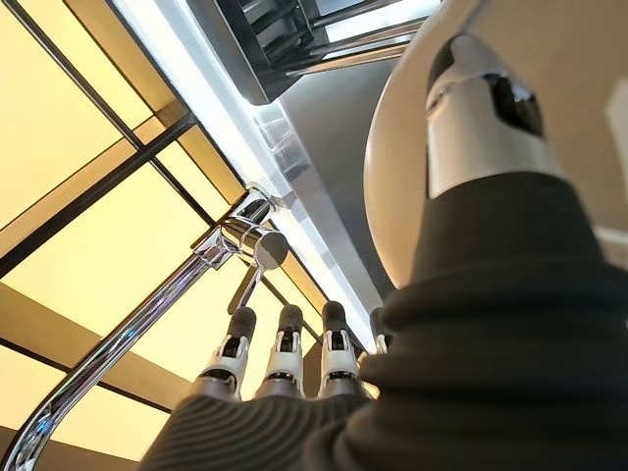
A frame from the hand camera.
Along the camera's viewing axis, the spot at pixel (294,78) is 26.9 centimeters out.
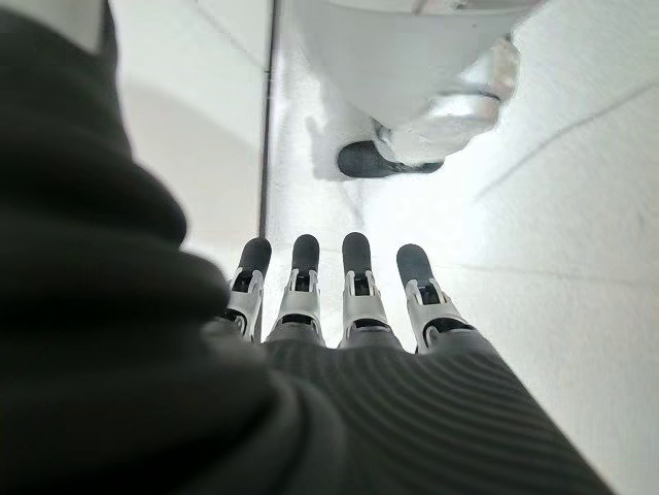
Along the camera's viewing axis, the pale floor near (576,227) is 45.3 centimeters out.
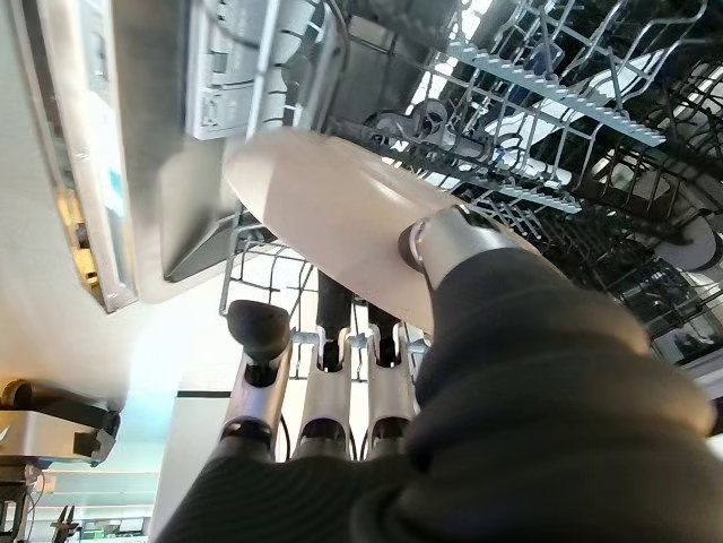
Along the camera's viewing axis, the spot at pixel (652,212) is 38.9 centimeters out.
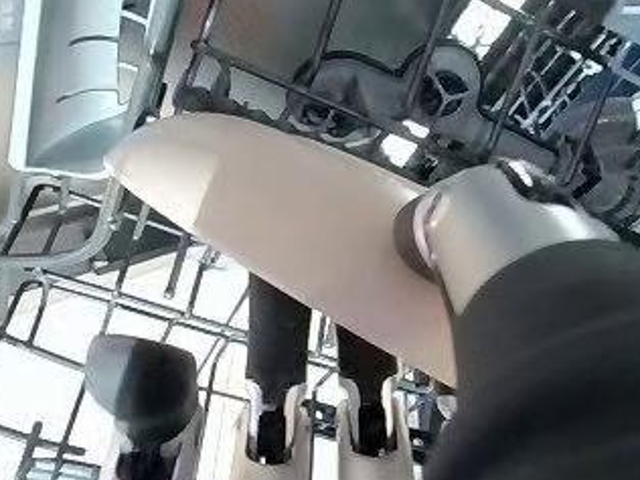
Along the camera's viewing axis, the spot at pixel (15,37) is 23.9 centimeters out.
